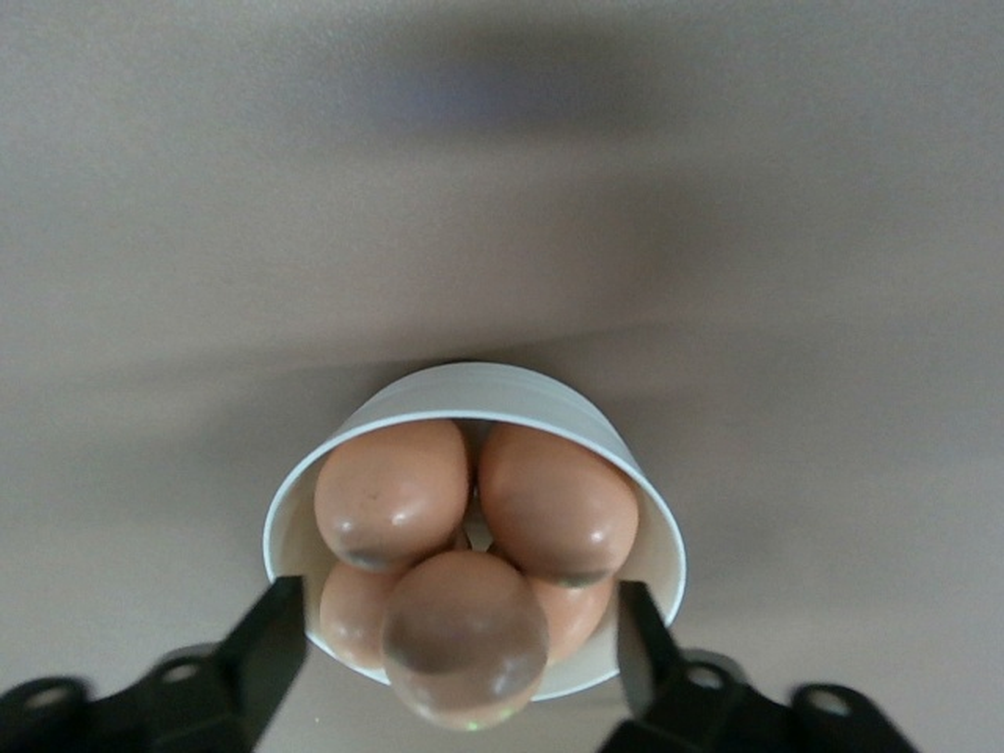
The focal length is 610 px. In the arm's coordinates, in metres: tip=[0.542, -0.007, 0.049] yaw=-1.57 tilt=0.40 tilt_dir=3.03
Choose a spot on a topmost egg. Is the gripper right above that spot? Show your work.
Topmost egg: pixel (466, 636)
Where the gripper would land: (466, 599)
Error right in the image ≈ 0.002 m
Error up in the image ≈ 0.008 m, ignoring height (the point only appears below the landing spot because of the viewpoint)
Image right, in the arm's axes = (cos(yaw), sin(yaw)) = (cos(-1.57), sin(-1.57)) = (0.001, -1.000)
Image up, in the arm's axes = (-sin(yaw), cos(yaw)) = (1.000, 0.001)
Move = error right × image right + error up × image up = 0.002 × (0.001, -1.000) + 0.008 × (1.000, 0.001) = (0.008, -0.002) m
New position = tip + move = (0.542, -0.007) + (0.008, -0.002) = (0.550, -0.009) m
Distance to move = √(0.008² + (-0.002)²) = 0.008 m
Lined up (within 0.02 m)? 0.008 < 0.02, so yes
